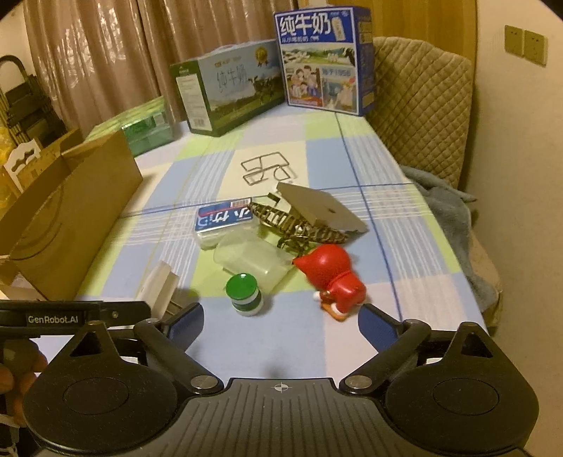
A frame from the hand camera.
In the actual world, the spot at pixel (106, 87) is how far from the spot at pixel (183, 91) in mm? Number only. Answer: 1340
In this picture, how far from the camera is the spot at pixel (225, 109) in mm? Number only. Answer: 563
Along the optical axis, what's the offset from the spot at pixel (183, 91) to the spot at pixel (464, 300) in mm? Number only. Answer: -312
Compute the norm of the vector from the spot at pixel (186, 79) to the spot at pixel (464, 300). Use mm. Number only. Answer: 665
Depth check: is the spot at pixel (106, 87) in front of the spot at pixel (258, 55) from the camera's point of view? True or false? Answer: False.
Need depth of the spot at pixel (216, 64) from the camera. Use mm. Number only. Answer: 482
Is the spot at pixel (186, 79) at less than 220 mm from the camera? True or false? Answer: False.
